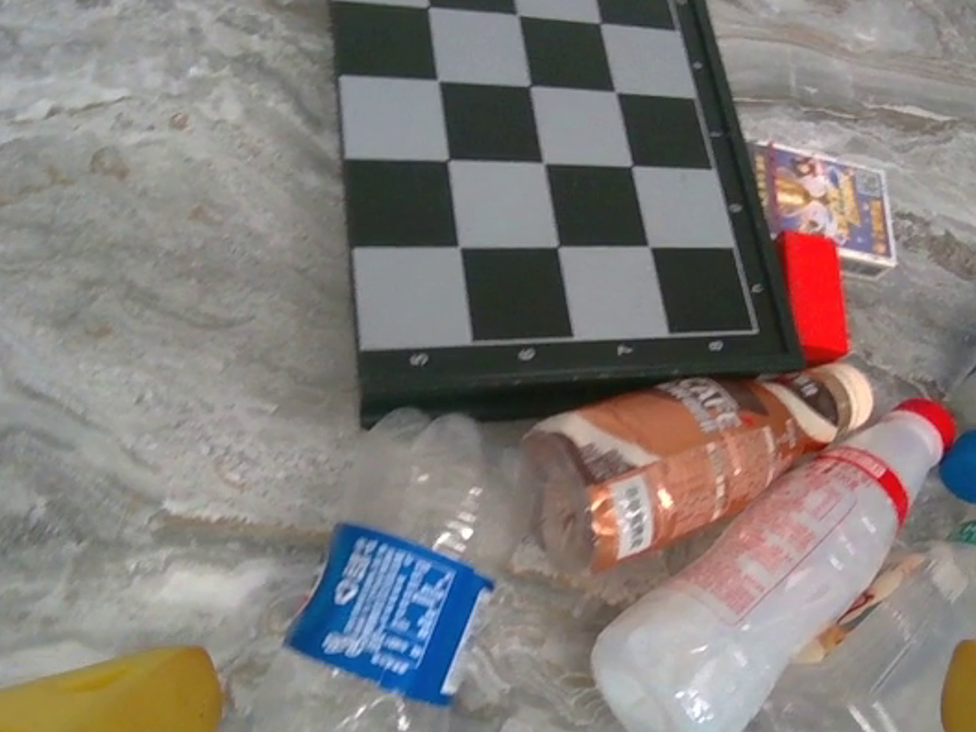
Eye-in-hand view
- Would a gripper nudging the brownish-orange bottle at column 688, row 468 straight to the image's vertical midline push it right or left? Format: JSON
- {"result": "left"}
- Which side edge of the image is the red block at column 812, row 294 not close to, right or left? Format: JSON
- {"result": "left"}
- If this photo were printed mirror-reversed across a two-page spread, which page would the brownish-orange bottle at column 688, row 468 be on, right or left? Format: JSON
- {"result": "left"}
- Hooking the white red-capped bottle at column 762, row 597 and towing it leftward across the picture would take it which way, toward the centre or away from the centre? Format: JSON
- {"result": "toward the centre"}
